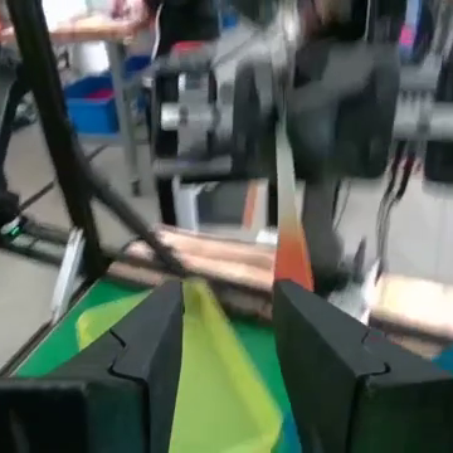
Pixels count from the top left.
The orange-handled spoon at <292, 233> sits 0.186 meters from the camera.
To bring the tool in line with the orange-handled spoon at <292, 233>, nudge it right.
